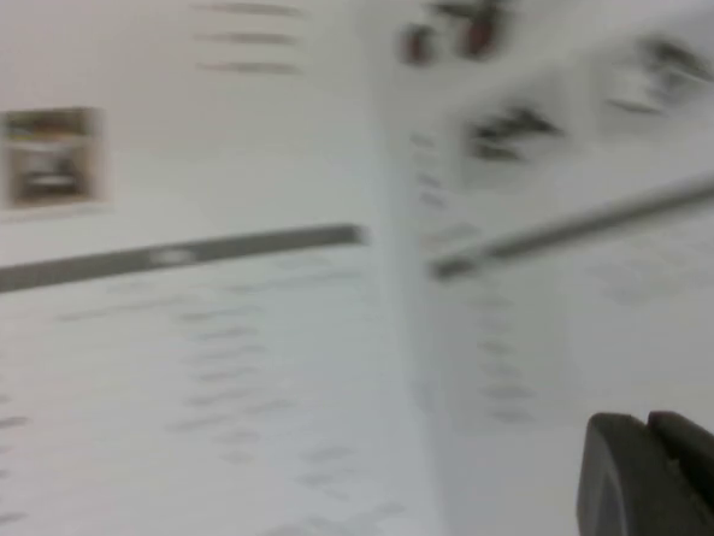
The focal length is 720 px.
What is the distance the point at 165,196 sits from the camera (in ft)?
0.788

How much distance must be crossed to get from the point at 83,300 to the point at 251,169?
7.2 centimetres

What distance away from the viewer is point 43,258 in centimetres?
22.5

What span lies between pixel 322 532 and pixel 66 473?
85 millimetres

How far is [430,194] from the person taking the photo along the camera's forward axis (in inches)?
11.74

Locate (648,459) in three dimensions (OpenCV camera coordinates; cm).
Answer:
(3.7, 2.5, 9.3)

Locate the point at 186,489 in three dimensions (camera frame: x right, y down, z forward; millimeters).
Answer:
(-54, 70, 228)

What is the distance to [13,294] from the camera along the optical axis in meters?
0.221

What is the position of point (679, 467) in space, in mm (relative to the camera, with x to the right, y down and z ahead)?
(41, 25, 92)

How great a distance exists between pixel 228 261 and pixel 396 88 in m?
0.105

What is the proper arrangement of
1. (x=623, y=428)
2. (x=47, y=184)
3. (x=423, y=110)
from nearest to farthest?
(x=623, y=428) < (x=47, y=184) < (x=423, y=110)

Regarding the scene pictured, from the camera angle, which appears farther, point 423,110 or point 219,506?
point 423,110

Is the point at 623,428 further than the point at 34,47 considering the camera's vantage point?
No

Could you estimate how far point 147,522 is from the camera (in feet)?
0.726

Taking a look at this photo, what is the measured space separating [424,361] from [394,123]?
0.096 meters

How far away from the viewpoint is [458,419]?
0.280m

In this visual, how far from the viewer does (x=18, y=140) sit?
0.230 meters

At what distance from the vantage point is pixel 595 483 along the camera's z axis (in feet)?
0.349

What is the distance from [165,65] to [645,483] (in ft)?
0.693

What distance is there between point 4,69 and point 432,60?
0.162 metres

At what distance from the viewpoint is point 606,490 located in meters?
0.100

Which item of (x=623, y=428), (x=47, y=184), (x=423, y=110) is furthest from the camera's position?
(x=423, y=110)
